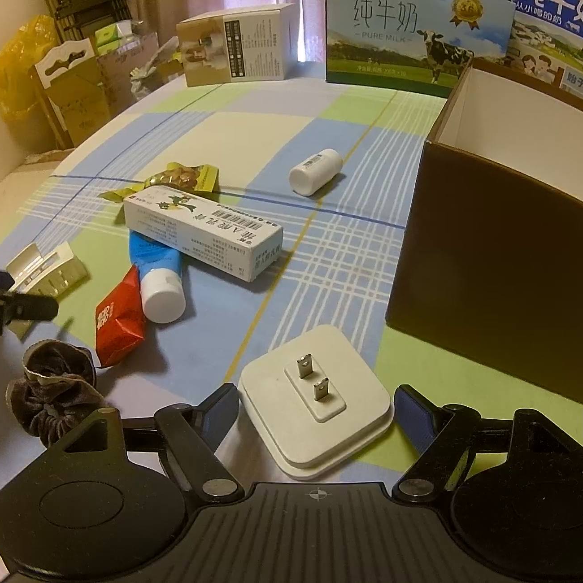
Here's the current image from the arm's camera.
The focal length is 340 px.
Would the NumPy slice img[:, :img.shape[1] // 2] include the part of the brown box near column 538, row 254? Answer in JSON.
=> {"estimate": "no"}
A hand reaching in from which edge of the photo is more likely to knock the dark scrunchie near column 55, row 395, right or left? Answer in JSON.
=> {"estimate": "left"}
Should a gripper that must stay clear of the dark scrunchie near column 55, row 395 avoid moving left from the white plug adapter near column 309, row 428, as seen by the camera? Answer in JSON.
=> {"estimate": "yes"}
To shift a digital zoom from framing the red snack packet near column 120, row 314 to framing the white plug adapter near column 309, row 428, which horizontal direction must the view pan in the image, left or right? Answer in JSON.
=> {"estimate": "right"}
